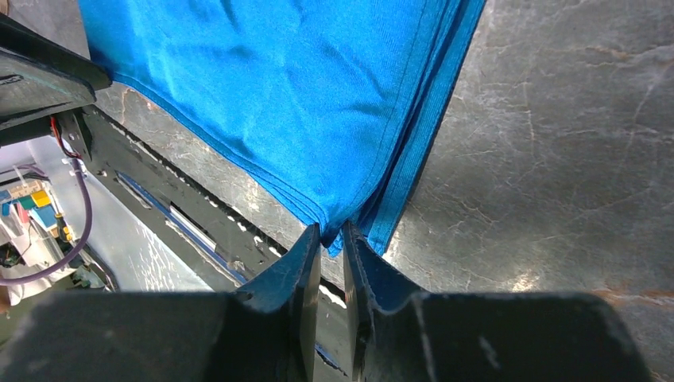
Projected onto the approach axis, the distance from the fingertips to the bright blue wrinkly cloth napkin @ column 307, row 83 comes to 4.5 centimeters.
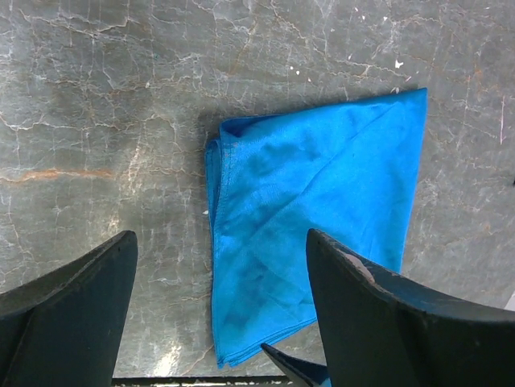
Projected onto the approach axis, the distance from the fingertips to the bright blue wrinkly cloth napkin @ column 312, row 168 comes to 13.1 centimeters.
